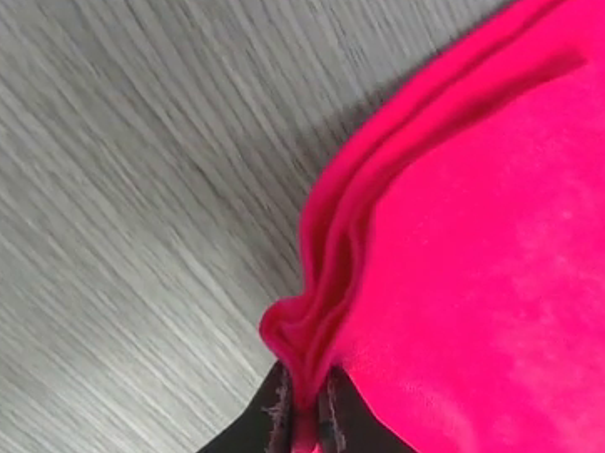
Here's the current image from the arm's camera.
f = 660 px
### From the camera, how far is the point at (x=221, y=27)?
~14.9 centimetres

### does the point at (x=303, y=271) exceed 7 centimetres in distance from the camera
Return a boolean.
True

### How far are the point at (x=351, y=445) and the point at (x=161, y=84) from each other?
~9.5 centimetres

### If you measured straight from the point at (x=181, y=239) to the point at (x=221, y=27) with a ruler, what would you get?
~5.2 centimetres

### what is distance of the point at (x=181, y=239) to the camera
~16.9 centimetres

### How far from the camera would you say the point at (x=351, y=445) is?
~9.2 centimetres

